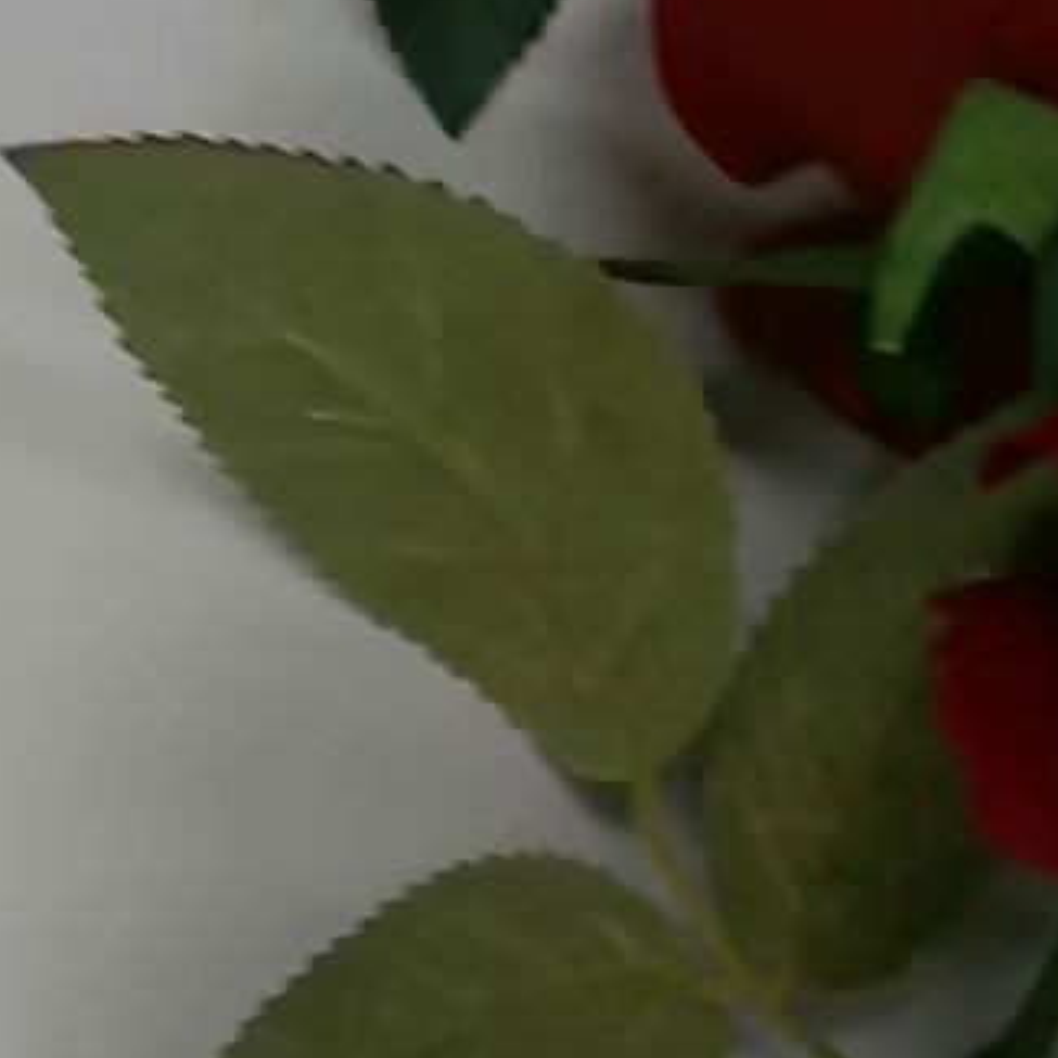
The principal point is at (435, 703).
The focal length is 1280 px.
[request] Express the location of the serrated leaf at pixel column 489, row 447 relative to the camera as a 3D vector in meters, with the axes being x right, y forward, z up.
[reply] (0.005, 0.112, 0.022)
